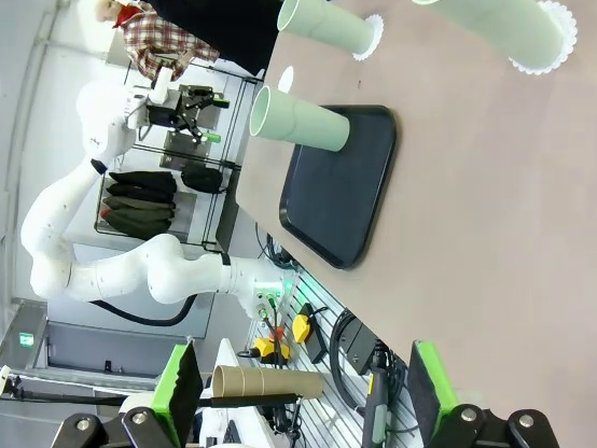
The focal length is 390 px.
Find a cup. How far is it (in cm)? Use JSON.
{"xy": [281, 116], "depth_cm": 58.8}
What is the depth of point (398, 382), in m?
0.65
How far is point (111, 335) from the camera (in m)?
4.46
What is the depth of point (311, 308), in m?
0.98
